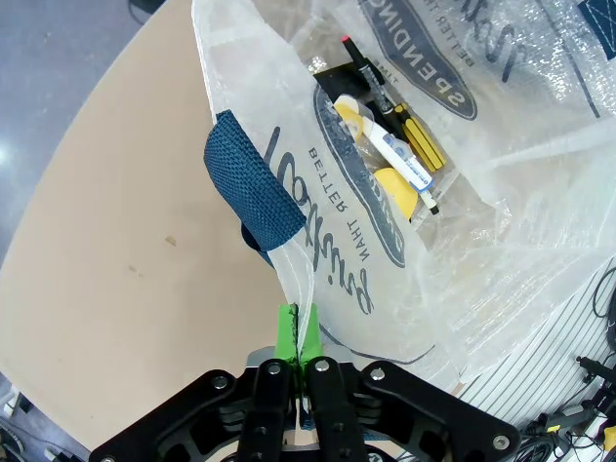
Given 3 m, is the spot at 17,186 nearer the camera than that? yes
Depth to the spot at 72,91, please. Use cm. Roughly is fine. 115
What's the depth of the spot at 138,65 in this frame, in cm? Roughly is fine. 35
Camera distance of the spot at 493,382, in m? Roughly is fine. 0.58
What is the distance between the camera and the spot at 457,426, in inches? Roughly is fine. 3
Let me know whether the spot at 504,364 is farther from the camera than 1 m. no
